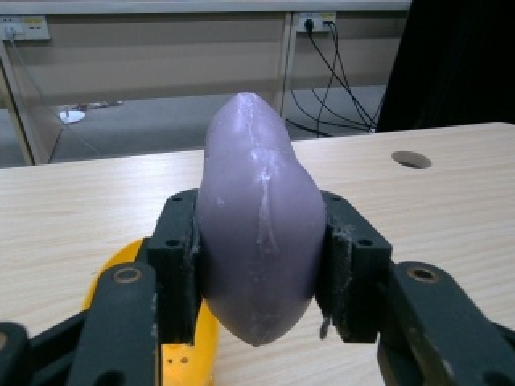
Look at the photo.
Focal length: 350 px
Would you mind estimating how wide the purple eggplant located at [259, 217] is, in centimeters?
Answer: 3.0 centimeters.
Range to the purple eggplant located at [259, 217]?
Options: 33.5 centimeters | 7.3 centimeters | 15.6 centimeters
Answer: 7.3 centimeters
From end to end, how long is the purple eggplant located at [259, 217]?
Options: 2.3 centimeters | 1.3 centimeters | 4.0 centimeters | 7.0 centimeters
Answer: 7.0 centimeters
